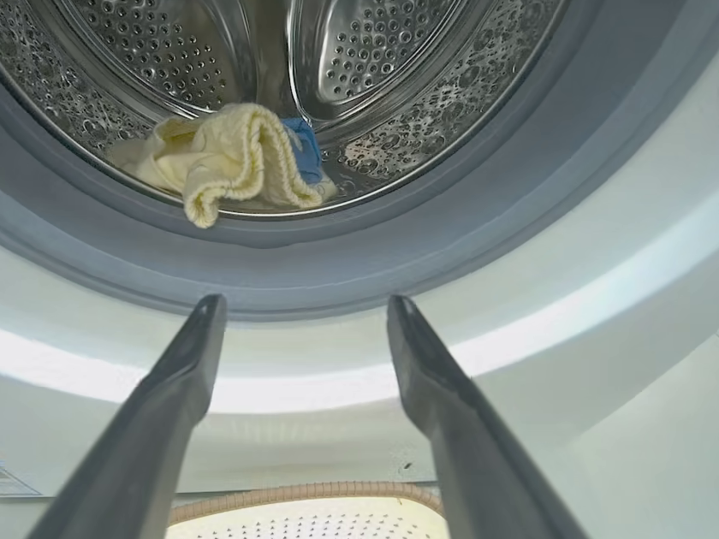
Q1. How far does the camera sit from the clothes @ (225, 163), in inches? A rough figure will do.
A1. Somewhere near 10 inches.

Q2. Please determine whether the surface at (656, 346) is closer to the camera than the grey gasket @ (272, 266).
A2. No

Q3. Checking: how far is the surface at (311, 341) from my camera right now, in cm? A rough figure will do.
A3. Roughly 27 centimetres from the viewpoint.

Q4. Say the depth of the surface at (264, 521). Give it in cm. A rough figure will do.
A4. 35 centimetres from the camera.

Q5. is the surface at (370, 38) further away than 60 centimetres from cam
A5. No

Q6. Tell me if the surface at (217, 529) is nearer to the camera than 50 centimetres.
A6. Yes

